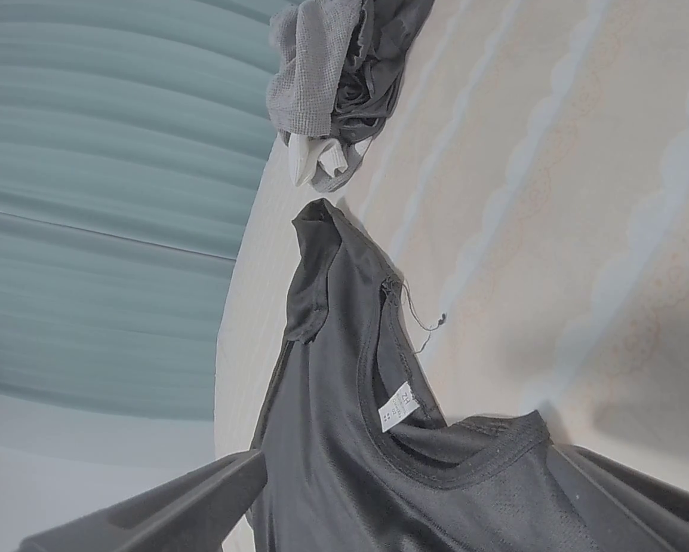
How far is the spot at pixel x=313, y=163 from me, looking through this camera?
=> 0.349 m
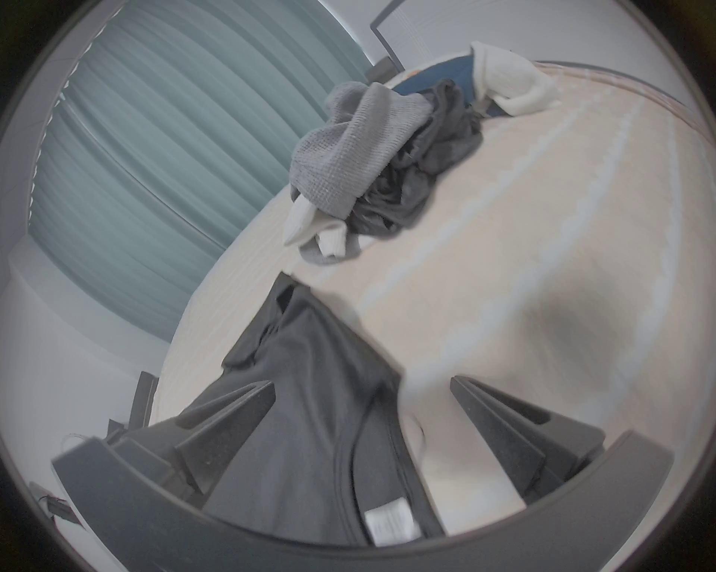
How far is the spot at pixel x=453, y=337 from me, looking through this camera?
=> 0.106 m
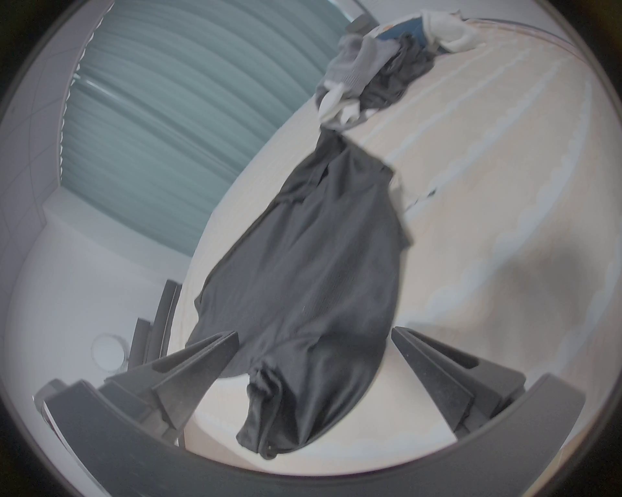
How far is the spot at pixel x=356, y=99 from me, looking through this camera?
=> 0.226 m
